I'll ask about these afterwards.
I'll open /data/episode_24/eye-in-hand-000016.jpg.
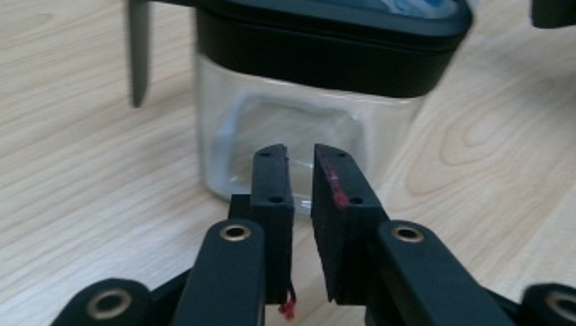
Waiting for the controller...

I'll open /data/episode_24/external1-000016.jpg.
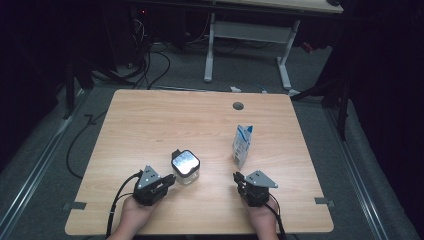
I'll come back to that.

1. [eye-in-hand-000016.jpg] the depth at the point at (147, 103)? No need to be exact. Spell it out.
one hundred seventy-nine millimetres
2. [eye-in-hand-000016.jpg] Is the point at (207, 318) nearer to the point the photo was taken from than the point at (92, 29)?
yes
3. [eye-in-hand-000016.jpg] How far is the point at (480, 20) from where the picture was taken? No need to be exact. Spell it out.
two hundred eighty-nine millimetres
